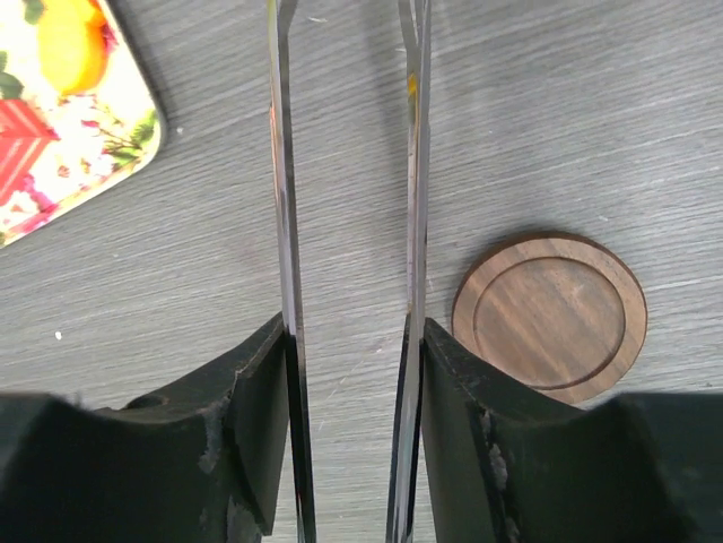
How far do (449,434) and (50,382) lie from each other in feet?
1.091

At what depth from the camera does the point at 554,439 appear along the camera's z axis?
46 mm

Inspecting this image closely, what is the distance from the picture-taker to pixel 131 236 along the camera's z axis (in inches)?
10.52

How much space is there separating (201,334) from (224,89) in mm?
144

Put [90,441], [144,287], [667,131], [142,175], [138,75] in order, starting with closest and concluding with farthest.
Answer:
[90,441] → [667,131] → [138,75] → [142,175] → [144,287]

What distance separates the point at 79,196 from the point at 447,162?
208mm

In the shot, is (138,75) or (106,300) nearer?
(138,75)

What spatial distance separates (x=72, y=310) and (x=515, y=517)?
0.316 m

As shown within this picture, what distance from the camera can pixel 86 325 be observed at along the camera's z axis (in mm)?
293

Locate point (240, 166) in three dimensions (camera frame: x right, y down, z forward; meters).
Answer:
(-0.067, -0.057, 0.241)

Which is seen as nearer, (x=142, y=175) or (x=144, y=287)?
(x=142, y=175)

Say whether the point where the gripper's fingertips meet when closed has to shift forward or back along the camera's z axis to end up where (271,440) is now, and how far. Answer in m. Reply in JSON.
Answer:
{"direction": "back", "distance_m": 0.040}

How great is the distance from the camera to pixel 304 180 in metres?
0.235

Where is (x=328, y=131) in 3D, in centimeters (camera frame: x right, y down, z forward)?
(-1.8, -7.1, 22.6)

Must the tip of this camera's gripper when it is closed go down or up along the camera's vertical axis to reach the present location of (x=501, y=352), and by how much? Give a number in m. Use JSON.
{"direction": "down", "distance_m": 0.023}

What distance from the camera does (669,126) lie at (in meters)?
0.193

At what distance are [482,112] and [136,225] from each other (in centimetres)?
20.7

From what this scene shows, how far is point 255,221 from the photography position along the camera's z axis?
247 mm

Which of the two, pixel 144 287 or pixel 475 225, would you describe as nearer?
pixel 475 225

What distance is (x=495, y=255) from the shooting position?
21.0 cm

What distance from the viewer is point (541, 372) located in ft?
0.724

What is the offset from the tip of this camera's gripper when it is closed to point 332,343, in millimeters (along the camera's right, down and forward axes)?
(-15, 24, 108)

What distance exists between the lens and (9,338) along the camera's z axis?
1.022 feet

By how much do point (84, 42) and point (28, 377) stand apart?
23.8 cm

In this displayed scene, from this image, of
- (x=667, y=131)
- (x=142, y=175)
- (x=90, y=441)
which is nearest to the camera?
(x=90, y=441)

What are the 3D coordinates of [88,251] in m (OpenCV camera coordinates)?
(-0.174, -0.012, 0.277)

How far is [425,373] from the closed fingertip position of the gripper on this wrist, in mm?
35
